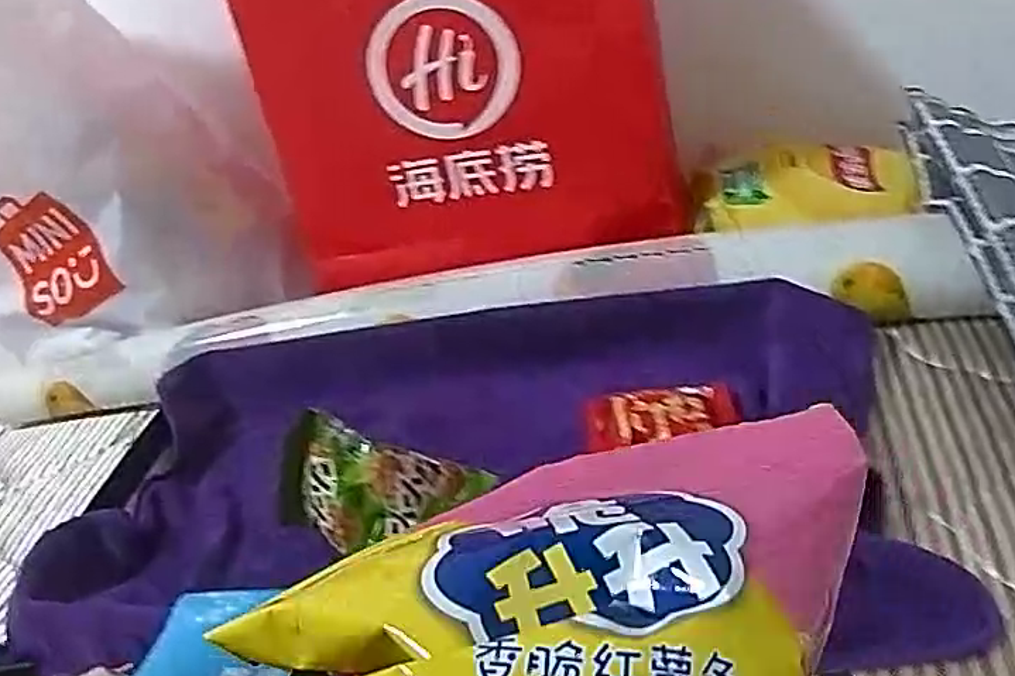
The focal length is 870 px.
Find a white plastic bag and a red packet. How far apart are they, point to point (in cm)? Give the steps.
White plastic bag: pixel (79, 199), depth ≈ 44.7 cm
Red packet: pixel (637, 417), depth ≈ 35.6 cm
Difference across the image ≈ 35.3 cm
Depth difference = 44.7 - 35.6 = 9.1 cm
Distance = sqrt(difference across the image^2 + depth difference^2) = sqrt(35.3^2 + 9.1^2) = 36.5 cm
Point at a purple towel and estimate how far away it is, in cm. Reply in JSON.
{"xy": [487, 391], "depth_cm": 43.4}
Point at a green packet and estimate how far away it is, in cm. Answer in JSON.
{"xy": [362, 493], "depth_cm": 32.9}
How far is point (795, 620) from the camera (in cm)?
10.4
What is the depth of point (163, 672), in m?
0.240
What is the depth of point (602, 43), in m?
0.405
